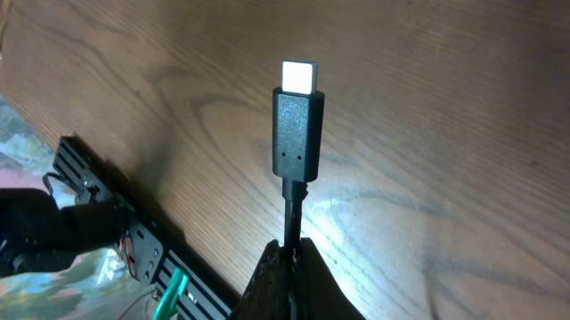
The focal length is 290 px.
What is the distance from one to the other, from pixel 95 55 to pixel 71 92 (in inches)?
3.51

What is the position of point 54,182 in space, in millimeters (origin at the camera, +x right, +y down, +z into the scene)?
(-355, 37, 446)

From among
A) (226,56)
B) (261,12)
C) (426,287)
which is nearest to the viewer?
(426,287)

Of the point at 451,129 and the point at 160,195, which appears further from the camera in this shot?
the point at 160,195

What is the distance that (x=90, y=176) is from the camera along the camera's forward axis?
424 millimetres

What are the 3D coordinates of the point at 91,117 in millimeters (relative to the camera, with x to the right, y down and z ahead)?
(-314, -68, 471)

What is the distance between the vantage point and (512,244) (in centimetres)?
21.3

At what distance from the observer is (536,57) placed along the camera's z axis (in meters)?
0.206

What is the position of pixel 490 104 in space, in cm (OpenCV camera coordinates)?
(15.9, -4.2, 21.9)

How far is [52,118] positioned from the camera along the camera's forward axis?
532 millimetres

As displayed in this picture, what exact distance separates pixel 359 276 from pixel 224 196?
17.0cm

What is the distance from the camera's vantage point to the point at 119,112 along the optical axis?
0.435 m

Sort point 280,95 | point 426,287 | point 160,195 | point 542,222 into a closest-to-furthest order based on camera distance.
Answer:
1. point 280,95
2. point 542,222
3. point 426,287
4. point 160,195

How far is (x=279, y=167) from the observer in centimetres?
8.5

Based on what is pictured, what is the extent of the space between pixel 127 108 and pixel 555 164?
48.4cm

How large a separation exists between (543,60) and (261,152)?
0.246 m

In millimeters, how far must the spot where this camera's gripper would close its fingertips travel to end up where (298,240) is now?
13

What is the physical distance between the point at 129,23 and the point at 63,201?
0.966ft

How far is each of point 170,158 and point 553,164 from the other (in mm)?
385

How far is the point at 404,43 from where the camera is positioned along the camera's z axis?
0.248 metres

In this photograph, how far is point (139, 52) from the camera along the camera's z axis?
0.412m

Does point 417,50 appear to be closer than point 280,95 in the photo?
No

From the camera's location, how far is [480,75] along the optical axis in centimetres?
22.2

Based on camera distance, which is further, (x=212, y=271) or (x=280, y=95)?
(x=212, y=271)

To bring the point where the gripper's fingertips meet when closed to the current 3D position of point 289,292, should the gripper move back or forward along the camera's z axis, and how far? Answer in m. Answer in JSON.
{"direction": "back", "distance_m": 0.029}

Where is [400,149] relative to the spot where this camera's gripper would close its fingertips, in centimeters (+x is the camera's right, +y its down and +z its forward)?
(10.3, -4.3, 15.5)

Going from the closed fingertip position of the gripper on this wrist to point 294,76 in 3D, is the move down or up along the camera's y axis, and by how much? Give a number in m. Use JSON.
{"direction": "up", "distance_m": 0.056}
